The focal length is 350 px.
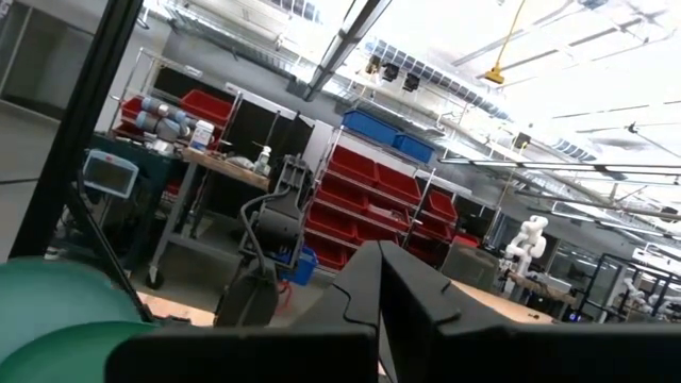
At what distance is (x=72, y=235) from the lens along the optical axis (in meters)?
2.245

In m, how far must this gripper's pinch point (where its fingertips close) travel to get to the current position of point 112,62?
0.643

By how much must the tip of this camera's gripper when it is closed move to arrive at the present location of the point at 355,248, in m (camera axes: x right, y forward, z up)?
(0.127, 3.673, -0.587)

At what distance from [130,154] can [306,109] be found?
308.5cm

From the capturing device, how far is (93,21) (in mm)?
4196

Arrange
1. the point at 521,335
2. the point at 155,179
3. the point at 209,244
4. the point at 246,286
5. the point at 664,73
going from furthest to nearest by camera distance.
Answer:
1. the point at 664,73
2. the point at 209,244
3. the point at 155,179
4. the point at 246,286
5. the point at 521,335

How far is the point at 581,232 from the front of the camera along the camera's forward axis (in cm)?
510.3

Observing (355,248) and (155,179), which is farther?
(355,248)

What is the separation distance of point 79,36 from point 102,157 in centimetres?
319.5

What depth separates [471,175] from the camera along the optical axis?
510.0 centimetres

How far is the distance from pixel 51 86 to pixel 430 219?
477.7cm

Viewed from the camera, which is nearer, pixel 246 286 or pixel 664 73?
pixel 246 286

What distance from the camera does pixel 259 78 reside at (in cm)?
481.7

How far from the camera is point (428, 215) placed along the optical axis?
413.8 centimetres

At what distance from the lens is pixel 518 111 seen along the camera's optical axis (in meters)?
4.397

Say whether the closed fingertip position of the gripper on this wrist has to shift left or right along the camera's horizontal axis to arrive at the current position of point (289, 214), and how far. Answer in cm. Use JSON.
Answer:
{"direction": "left", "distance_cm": 9.0}

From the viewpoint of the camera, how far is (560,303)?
11.139 feet

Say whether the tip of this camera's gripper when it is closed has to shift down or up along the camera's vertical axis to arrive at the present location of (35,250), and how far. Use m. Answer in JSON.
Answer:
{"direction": "down", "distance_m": 0.077}

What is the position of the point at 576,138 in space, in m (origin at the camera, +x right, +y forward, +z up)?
(3.122, 4.582, 0.729)

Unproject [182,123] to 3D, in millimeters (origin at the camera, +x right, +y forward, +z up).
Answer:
(-1116, 2378, 480)

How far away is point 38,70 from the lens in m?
3.988

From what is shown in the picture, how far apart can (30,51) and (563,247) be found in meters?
7.295

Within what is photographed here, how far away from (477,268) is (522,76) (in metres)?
2.286

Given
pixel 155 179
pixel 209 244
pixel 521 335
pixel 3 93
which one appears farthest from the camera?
pixel 3 93

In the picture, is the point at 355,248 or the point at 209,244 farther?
the point at 355,248

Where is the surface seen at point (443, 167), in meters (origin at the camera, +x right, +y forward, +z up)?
(1.455, 5.021, 0.374)

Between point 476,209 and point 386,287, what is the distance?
4878 millimetres
